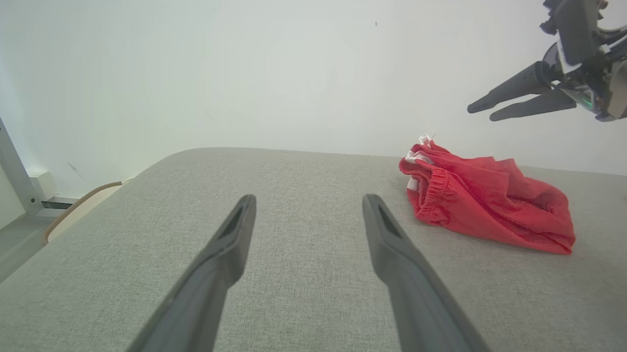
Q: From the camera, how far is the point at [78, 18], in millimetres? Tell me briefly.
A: 628mm, roughly.
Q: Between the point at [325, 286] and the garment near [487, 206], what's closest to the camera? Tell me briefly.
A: The nearer one is the point at [325, 286].
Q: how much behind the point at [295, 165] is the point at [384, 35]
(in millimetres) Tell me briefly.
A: 162mm, approximately.
